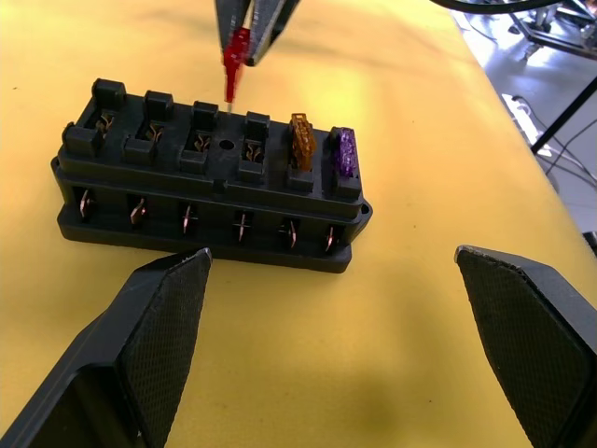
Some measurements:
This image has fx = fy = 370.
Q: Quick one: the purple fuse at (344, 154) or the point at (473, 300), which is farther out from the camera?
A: That's the purple fuse at (344, 154).
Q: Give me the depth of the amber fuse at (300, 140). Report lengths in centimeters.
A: It's 11.0 centimeters away.
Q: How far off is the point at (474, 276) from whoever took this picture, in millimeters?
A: About 92 millimeters.
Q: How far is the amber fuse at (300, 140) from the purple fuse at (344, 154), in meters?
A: It comes to 0.015 meters.
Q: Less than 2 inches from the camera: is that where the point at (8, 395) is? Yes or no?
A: No.
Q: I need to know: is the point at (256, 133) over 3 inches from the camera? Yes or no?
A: Yes.
